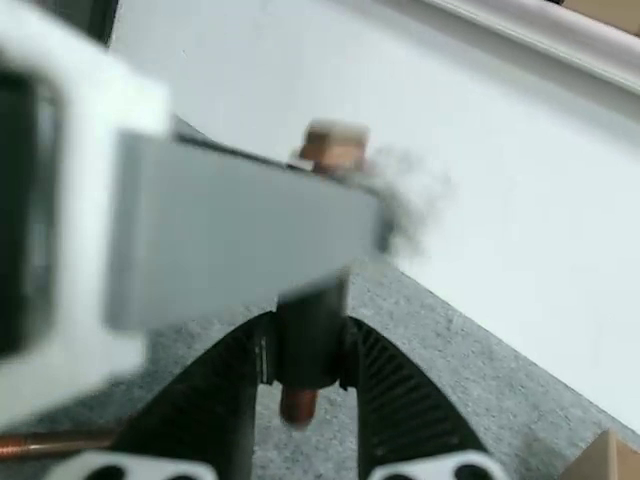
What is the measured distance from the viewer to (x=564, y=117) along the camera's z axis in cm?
37.7

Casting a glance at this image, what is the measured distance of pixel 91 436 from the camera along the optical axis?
18.4 centimetres

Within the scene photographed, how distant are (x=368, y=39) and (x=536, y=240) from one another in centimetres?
25.1

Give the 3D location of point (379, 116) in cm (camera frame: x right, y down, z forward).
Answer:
(4.9, -12.5, 45.6)

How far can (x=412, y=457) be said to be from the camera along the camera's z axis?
78 mm

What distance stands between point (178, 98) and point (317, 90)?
0.689ft

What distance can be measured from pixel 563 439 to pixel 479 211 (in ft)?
0.649

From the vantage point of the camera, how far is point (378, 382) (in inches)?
3.89

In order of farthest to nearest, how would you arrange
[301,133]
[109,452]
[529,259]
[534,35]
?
[301,133] > [529,259] > [534,35] > [109,452]

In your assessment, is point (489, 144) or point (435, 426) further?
point (489, 144)

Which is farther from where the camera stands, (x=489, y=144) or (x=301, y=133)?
(x=301, y=133)

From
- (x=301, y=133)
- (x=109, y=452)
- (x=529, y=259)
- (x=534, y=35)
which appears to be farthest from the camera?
(x=301, y=133)

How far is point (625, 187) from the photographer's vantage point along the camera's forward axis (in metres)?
0.363

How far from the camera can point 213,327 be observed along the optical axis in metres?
0.276

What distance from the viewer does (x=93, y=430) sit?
0.621 feet

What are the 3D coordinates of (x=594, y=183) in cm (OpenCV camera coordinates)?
(21.7, -4.7, 37.4)

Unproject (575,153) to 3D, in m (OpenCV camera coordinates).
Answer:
(0.203, -0.072, 0.377)

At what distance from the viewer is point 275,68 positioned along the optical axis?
1.662ft

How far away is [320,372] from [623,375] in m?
0.377

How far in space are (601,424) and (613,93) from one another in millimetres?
267

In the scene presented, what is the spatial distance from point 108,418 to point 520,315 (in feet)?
1.149

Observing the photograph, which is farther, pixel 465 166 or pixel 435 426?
pixel 465 166

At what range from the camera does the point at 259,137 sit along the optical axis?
1.746 feet
